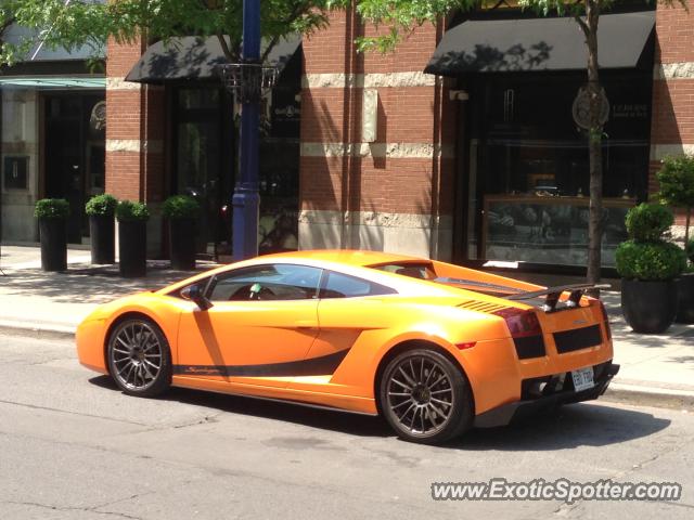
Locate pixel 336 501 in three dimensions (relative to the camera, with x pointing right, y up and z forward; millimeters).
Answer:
(-61, -1433, 5969)

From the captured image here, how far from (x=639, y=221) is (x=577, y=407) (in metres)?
4.12

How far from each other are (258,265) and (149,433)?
66.3 inches

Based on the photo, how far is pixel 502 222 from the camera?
16984 mm

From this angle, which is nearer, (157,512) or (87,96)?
(157,512)

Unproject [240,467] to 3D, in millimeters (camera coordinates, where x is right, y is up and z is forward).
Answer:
(-713, -1385, 6703)

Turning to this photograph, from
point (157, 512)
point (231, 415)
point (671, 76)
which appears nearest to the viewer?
point (157, 512)

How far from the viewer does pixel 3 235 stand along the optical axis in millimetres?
23906

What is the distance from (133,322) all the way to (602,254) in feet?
30.4

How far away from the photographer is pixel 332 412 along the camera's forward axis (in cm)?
851

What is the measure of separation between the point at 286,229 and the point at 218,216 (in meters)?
1.76

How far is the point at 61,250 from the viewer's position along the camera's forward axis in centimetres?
1838

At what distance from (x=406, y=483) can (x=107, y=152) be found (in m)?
15.6

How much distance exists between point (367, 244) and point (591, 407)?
9.03 meters

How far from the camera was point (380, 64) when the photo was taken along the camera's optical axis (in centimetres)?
1727

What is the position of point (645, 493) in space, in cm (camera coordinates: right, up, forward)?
(185, -145, 624)

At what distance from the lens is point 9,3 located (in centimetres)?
1658

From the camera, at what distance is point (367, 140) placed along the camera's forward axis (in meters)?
17.4

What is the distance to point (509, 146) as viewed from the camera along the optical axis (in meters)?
16.9

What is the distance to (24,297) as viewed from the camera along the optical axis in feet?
49.5

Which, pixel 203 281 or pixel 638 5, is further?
pixel 638 5

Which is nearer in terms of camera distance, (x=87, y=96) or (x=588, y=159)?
(x=588, y=159)

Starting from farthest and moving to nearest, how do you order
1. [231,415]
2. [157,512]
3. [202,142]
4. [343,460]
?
[202,142] → [231,415] → [343,460] → [157,512]
